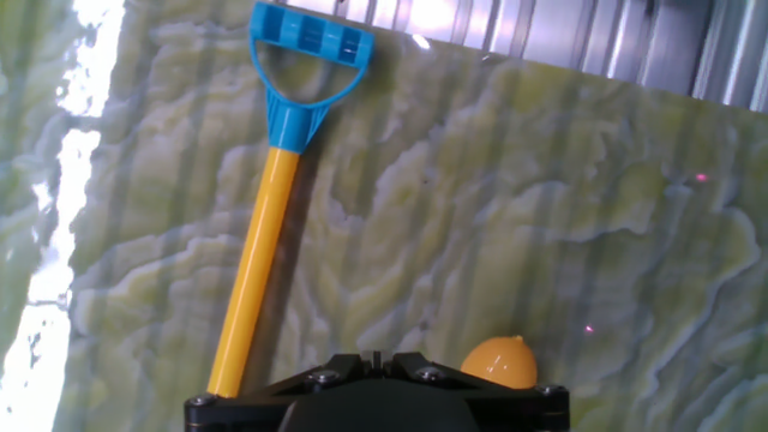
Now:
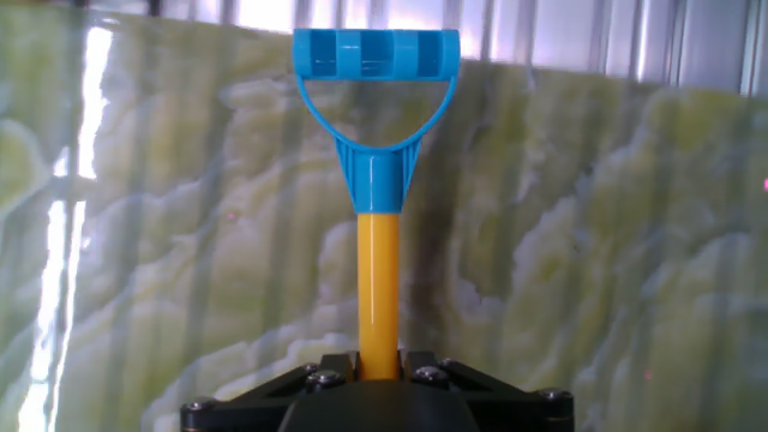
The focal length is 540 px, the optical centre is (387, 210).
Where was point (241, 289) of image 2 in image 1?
[154, 192]
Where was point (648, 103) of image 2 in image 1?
[494, 72]
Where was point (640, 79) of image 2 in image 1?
[491, 50]
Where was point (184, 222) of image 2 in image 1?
[111, 134]
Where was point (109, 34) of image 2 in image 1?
out of view
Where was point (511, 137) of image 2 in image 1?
[382, 88]
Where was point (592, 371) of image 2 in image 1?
[429, 278]
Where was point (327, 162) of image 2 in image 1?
[231, 95]
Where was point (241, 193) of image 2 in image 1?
[159, 114]
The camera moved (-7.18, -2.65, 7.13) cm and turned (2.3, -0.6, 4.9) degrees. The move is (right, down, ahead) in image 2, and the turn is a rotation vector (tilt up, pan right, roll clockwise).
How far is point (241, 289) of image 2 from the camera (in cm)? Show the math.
Match in image 1: (154, 192)
Lens distortion: small
Without the rotation = (154, 192) rotated by (-2.3, 0.6, -4.9) degrees = (161, 233)
Disparity in x = 161 − 241 = -80 px
Pixels from centre = 161 − 387 = -226 px
Depth = (focal length × move right − pixels from centre × move ahead) ÷ disparity = (540 × (-7.18) − (-226) × 7.13) ÷ (-80) = (-3877.2 − (-1611.38)) ÷ (-80) = -2265.82 ÷ (-80) = 28.3 cm
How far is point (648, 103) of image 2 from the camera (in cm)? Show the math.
Match in image 1: (494, 72)
Lens distortion: small
Without the rotation = (494, 72) rotated by (-2.3, 0.6, -4.9) degrees = (488, 86)
Disparity in x = 488 − 648 = -160 px
Pixels from centre = 488 − 387 = 101 px
Depth = (focal length × move right − pixels from centre × move ahead) ÷ disparity = (540 × (-7.18) − 101 × 7.13) ÷ (-160) = (-3877.2 − 720.13) ÷ (-160) = -4597.33 ÷ (-160) = 28.7 cm
